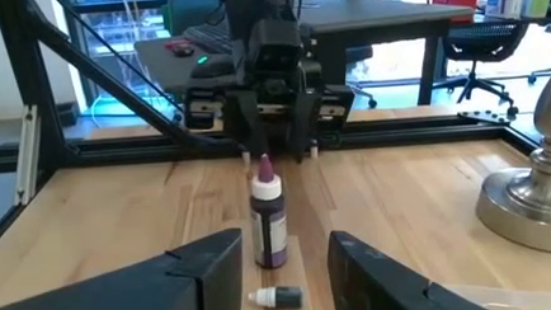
| the purple cap camera distance | 0.38 metres |
